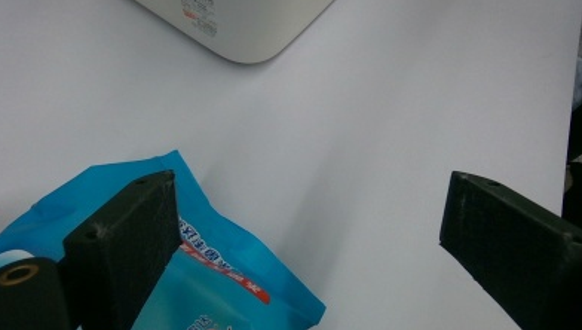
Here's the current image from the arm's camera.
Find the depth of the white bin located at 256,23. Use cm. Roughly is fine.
18 cm
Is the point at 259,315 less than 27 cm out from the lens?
yep
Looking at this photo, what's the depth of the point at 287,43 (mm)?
227 mm
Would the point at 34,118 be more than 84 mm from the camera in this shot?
yep
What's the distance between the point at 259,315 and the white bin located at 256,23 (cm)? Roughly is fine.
15 cm
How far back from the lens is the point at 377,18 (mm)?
270 mm
